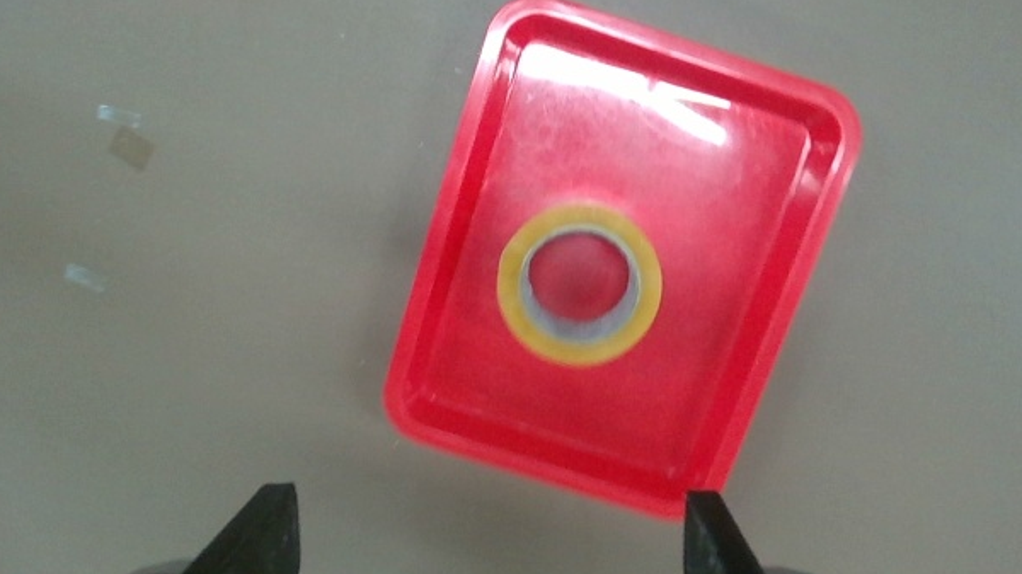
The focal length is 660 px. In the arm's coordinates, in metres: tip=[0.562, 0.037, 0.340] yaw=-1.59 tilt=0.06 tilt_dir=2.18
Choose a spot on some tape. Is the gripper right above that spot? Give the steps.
Tape: pixel (578, 285)
Going straight down, the gripper lands at: (544, 276)
Offset right in the image ≈ 0.025 m
Offset up in the image ≈ -0.008 m
Image right, in the arm's axes = (cos(yaw), sin(yaw)) = (cos(-1.59), sin(-1.59)) = (-0.019, -1.000)
Image up, in the arm's axes = (-sin(yaw), cos(yaw)) = (1.000, -0.019)
Move = offset right * image right + offset up * image up = 0.025 * (-0.019, -1.000) + (-0.008) * (1.000, -0.019) = (-0.008, -0.025) m
New position = tip + move = (0.562, 0.037) + (-0.008, -0.025) = (0.554, 0.012) m
Distance to move = sqrt((-0.008)^2 + (-0.025)^2) = 0.026 m
Lined up (within 0.02 m)? 0.026 >= 0.02, so no
